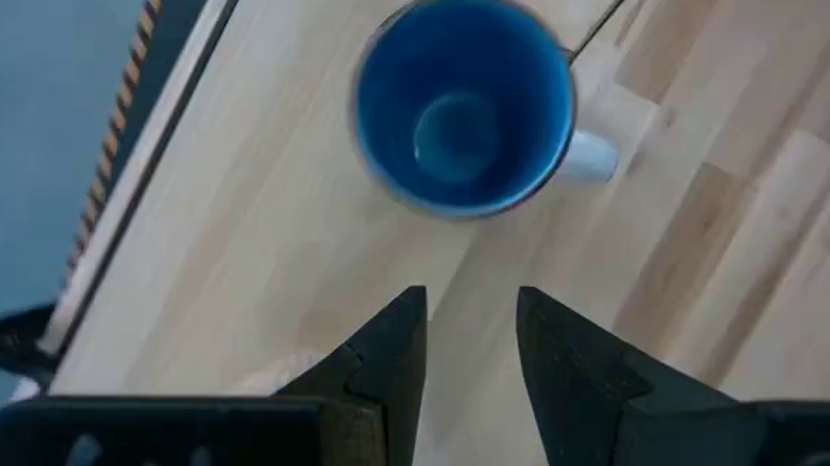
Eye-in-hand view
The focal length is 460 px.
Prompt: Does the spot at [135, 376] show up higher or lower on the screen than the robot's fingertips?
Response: lower

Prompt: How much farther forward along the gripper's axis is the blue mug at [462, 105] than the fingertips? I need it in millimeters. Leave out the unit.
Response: 184

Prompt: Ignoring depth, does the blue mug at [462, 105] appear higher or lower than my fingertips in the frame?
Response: higher

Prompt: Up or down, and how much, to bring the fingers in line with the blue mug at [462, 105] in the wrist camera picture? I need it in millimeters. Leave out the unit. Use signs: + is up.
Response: +31

